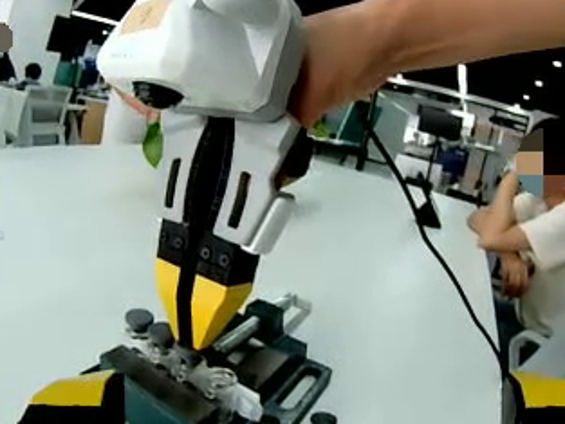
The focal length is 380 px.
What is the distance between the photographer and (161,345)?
0.693ft

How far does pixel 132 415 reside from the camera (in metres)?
0.199

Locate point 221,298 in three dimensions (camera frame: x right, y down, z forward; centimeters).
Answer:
(-3.3, 4.6, 19.8)

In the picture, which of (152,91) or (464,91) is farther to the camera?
(464,91)

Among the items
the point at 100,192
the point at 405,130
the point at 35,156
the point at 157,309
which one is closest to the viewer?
the point at 157,309

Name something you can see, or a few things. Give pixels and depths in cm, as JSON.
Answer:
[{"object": "table", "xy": [419, 320], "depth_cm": 43.8}, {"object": "vise", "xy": [235, 412], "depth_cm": 20.8}]

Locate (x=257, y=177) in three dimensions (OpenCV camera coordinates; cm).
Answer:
(-1.3, -1.7, 19.0)

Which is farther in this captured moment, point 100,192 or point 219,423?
point 100,192

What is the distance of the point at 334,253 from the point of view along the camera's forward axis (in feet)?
2.023

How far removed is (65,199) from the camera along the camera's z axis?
1.983 ft

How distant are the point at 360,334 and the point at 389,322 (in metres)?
0.057

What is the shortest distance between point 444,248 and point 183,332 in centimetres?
70.7

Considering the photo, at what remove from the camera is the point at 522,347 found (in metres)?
0.818

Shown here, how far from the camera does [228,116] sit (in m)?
0.194

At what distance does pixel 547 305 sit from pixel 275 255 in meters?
0.778

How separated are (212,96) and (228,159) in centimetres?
5.3

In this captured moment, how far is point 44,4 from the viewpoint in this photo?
4375mm

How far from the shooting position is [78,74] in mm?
3322
